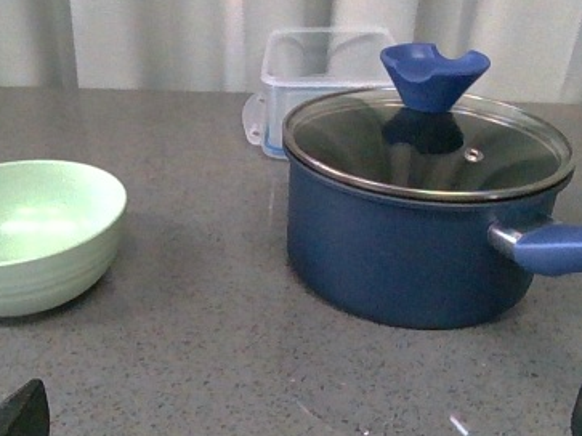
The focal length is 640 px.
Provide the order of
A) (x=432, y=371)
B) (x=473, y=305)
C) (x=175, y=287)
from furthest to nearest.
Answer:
(x=175, y=287)
(x=473, y=305)
(x=432, y=371)

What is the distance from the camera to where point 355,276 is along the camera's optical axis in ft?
1.204

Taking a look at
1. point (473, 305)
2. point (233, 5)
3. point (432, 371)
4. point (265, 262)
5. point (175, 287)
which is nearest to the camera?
point (432, 371)

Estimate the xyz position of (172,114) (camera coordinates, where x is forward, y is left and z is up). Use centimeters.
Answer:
(69.2, 12.9, 11.2)

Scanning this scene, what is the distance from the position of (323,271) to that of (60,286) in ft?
0.497

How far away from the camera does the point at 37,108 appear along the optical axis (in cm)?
70.4

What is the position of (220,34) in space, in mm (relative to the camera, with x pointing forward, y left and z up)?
(755, 83, 214)

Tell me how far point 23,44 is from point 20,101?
0.082 m

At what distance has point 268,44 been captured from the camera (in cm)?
73.5

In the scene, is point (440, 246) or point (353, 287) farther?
point (353, 287)

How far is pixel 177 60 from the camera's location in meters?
0.776

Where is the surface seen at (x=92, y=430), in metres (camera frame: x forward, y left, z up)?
(0.291, 0.094, -0.101)

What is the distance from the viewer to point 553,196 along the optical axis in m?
0.355

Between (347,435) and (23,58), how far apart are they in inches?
25.65

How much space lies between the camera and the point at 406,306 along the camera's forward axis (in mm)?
365

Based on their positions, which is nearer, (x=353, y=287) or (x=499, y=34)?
(x=353, y=287)

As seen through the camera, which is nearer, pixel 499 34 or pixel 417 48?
pixel 417 48

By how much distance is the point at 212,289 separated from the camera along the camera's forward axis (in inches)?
15.75

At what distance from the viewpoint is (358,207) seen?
34.5cm

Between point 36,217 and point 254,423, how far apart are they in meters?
0.227

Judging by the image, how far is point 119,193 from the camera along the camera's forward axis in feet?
1.281

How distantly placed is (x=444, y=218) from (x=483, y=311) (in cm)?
7.3

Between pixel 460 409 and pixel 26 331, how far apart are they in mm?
241
